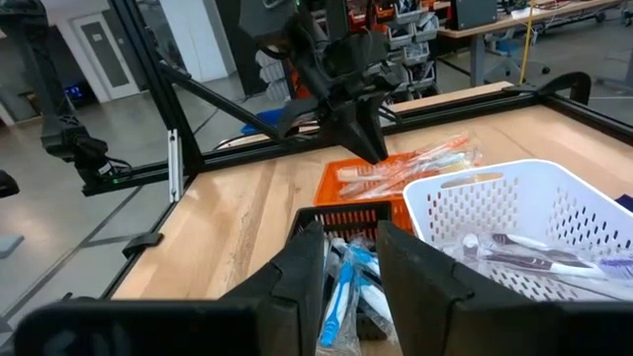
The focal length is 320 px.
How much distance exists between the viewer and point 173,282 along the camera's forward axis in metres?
0.406

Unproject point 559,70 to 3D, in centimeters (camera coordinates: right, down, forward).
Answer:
(229.4, -103.2, 300.6)

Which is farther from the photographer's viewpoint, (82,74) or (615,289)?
(82,74)

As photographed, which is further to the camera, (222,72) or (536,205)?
(222,72)

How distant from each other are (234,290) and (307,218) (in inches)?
12.89

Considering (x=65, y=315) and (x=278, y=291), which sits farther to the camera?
(x=278, y=291)

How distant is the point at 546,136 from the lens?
511 mm

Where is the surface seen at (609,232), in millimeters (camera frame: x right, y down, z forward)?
(225, 42, 244)

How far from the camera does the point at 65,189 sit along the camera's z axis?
3252mm

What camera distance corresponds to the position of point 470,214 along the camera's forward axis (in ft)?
1.109

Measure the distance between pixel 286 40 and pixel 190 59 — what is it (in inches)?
211.44

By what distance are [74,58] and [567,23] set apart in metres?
6.989

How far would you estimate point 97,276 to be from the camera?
1.854 metres

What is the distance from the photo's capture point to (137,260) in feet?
1.525

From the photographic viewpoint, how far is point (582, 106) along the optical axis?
530mm

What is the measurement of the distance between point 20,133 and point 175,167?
611.3 centimetres

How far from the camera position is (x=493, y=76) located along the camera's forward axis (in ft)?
10.636

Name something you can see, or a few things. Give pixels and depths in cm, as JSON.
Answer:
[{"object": "orange toothbrushes", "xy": [415, 163], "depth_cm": 41.1}, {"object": "white basket", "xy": [495, 212], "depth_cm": 33.6}]
